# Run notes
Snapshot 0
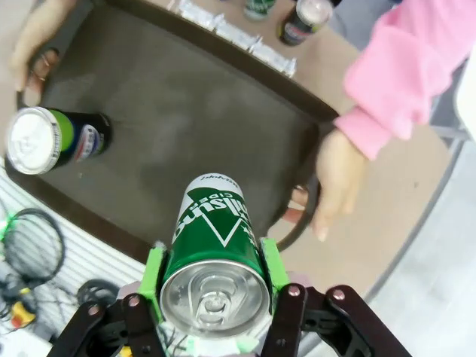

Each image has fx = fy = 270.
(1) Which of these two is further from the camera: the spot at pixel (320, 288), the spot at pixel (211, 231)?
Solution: The spot at pixel (320, 288)
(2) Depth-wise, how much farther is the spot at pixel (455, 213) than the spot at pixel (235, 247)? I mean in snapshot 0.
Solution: 1297 mm
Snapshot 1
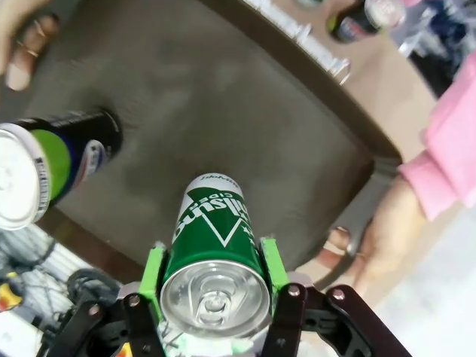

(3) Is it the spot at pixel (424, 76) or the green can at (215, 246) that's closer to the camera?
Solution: The green can at (215, 246)
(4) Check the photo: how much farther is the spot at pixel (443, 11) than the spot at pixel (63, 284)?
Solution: 356 mm
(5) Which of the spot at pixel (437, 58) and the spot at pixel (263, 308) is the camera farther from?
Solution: The spot at pixel (437, 58)
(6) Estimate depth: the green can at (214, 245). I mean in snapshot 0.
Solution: 116 mm
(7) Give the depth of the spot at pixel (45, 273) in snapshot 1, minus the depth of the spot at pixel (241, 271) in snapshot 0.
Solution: 507 mm
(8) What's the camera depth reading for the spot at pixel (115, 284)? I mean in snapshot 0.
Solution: 688 mm
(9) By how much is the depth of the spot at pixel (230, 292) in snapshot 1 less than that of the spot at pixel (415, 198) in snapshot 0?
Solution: 463 mm
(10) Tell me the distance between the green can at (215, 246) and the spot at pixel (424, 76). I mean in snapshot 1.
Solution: 1544 mm
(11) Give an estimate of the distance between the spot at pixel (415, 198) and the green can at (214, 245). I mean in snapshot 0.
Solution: 641 mm
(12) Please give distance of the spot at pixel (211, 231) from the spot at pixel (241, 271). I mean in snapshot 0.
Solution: 28 mm
